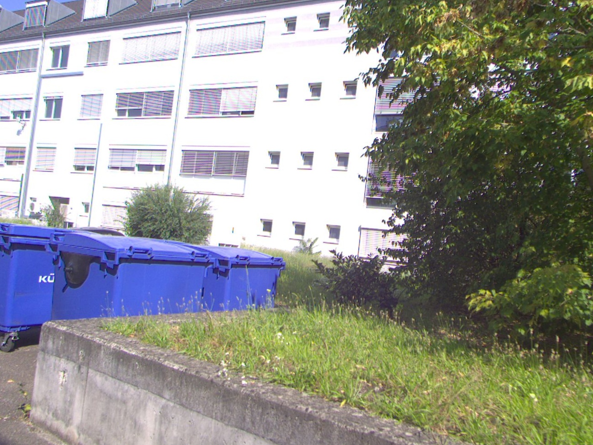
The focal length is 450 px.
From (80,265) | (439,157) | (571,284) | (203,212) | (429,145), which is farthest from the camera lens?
(203,212)

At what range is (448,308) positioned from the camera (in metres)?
8.08

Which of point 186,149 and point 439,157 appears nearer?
point 439,157

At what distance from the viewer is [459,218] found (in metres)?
5.67

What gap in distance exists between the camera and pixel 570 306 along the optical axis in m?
3.34

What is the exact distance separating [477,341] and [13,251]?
4.90 metres

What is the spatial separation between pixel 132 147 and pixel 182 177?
12.5 feet

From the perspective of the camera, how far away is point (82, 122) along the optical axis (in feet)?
89.5

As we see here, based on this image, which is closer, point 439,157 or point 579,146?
point 579,146

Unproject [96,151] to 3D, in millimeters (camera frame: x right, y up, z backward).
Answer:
(-11453, 3880, -26490)

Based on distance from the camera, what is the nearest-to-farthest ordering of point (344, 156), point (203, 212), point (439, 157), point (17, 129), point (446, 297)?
point (439, 157)
point (446, 297)
point (203, 212)
point (344, 156)
point (17, 129)

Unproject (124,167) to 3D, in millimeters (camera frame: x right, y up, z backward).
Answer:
(-9508, 2898, -25473)

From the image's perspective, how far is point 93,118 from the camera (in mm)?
27009

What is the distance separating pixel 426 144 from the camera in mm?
4607

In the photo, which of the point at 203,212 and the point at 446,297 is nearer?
the point at 446,297

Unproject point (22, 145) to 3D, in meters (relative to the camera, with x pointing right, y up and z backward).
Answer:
(-17.34, 4.64, -29.51)

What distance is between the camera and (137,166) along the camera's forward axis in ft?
82.2

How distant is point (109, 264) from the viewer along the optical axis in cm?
372

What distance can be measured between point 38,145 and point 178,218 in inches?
662

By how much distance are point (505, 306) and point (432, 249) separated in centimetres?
250

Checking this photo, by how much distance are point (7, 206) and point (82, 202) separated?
23.1 ft

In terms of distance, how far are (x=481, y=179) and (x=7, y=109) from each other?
34.4 m

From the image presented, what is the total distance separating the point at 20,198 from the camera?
2885 cm
